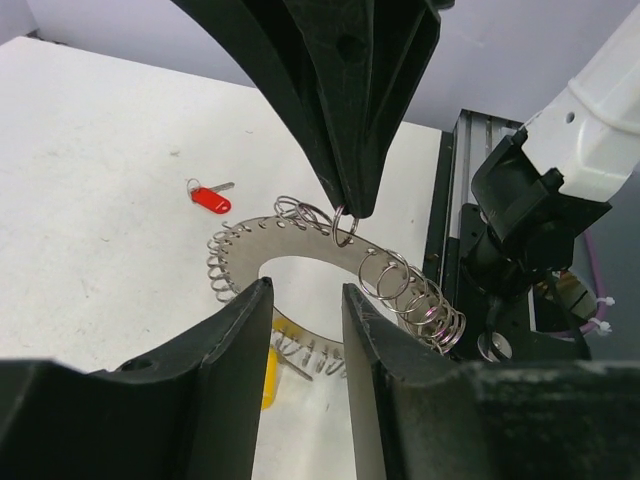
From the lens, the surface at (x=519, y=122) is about 58.2 cm away.
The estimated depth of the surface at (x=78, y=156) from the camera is 46.6 cm.
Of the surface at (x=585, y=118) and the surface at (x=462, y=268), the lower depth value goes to the surface at (x=585, y=118).
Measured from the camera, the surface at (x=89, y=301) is 34.7 cm away.
